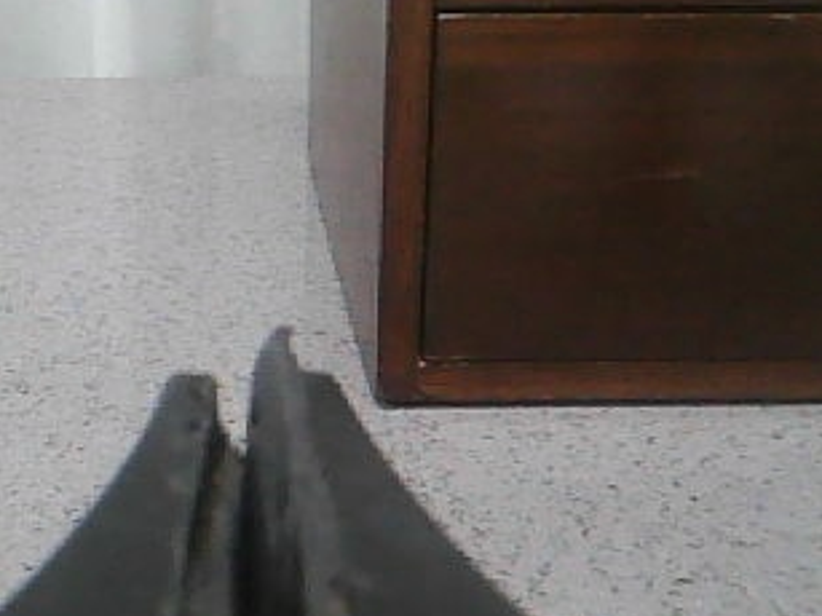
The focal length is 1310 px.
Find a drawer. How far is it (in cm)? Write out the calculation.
Location: (697, 188)
Edge pixels: (764, 13), (766, 361)
Span in pixels = sqrt((766 - 764)^2 + (361 - 13)^2) = 348 px
Actual span: about 9.9 cm
Distance from the camera = focal length * actual span / span in pixels = 1310 * 9.9 / 348 = 37.3 cm
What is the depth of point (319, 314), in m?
0.440
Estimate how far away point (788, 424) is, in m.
0.367
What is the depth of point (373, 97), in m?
0.373
